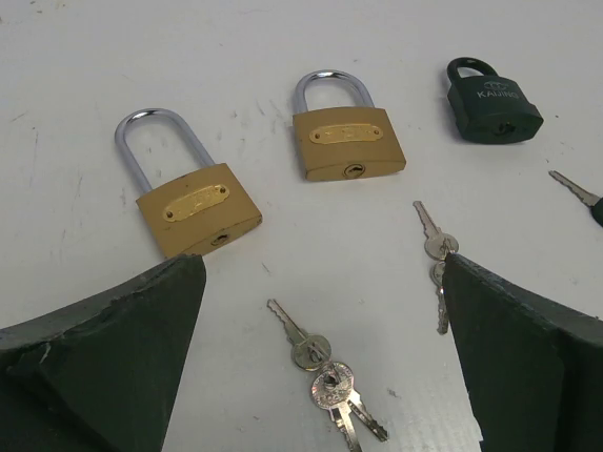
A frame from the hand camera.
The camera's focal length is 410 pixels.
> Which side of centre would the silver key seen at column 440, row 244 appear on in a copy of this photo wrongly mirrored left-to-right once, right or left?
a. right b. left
b
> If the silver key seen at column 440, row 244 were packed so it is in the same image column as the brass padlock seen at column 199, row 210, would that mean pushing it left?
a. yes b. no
a
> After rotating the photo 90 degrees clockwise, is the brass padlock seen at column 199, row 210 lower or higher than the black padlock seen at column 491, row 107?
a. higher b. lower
a
